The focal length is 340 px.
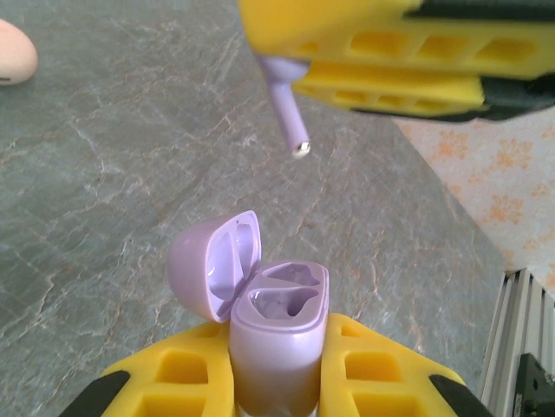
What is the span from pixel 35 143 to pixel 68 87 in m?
0.06

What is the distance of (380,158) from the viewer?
483 mm

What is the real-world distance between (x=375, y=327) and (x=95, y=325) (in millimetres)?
224

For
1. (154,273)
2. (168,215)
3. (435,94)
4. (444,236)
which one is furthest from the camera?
(444,236)

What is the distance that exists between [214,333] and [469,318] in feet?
1.36

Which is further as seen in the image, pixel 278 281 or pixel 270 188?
pixel 270 188

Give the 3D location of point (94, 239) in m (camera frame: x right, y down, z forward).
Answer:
(-0.108, 0.018, 0.204)

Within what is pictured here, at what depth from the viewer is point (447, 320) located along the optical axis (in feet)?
1.22

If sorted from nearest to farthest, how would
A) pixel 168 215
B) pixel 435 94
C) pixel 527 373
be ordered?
pixel 435 94 < pixel 168 215 < pixel 527 373

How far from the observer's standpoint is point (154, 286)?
21.0 cm

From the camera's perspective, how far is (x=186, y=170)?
0.27 metres

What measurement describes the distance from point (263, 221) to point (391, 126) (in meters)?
0.38

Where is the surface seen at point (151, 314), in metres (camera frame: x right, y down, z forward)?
(-0.072, 0.062, 0.200)

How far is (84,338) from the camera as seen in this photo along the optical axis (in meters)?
0.17

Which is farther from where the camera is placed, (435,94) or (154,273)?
(154,273)

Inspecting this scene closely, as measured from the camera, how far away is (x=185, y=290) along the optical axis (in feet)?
0.23

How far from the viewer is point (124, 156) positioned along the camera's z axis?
0.805 feet

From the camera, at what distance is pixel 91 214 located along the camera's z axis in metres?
0.21

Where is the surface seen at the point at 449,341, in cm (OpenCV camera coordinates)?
(18.4, 13.8, 35.2)

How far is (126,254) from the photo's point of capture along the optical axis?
8.26 inches

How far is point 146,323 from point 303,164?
23.3 centimetres

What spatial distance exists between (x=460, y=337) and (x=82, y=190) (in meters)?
0.39

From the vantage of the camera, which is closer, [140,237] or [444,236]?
[140,237]
